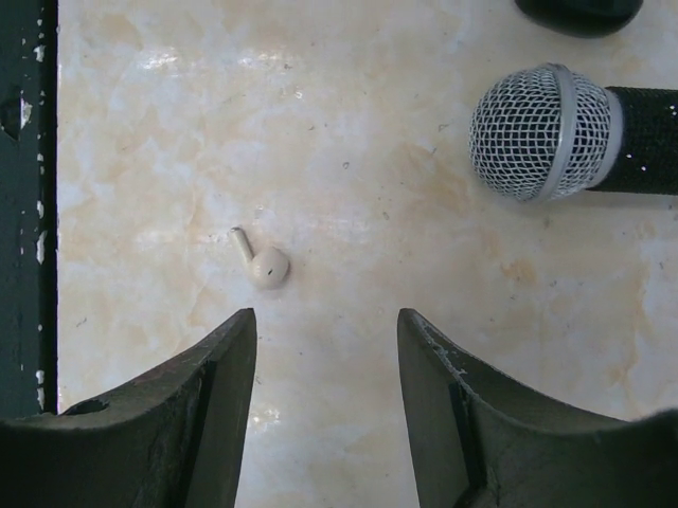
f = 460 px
the spot at (511, 246) range from camera	200mm
range to the spot at (476, 435)	69mm
the spot at (264, 350) depth from viewpoint	203mm
depth to the spot at (667, 58)	200mm
the spot at (572, 347)–the spot at (15, 361) distance	249mm
